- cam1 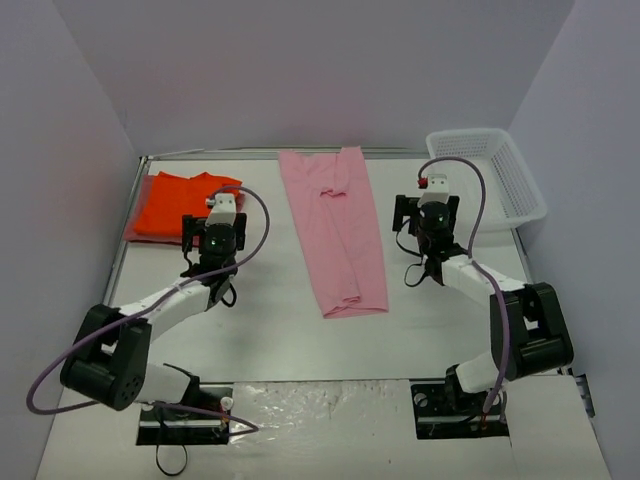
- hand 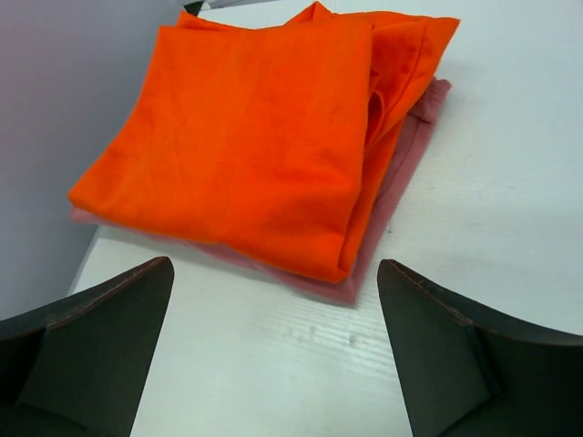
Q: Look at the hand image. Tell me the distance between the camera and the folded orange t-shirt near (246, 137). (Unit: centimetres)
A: 23.5 cm.
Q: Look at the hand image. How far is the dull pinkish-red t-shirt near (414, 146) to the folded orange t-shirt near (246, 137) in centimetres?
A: 13.3 cm.
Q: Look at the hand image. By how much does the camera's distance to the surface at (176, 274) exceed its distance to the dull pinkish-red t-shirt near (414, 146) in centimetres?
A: 4.2 cm.
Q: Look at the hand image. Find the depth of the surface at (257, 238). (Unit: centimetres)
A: 21.8 cm.
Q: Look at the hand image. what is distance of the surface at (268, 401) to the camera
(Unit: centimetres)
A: 25.0 cm.
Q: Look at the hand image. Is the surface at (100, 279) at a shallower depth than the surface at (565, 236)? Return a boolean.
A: False
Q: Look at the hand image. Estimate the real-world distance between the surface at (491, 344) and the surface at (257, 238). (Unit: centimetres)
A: 16.2 cm.
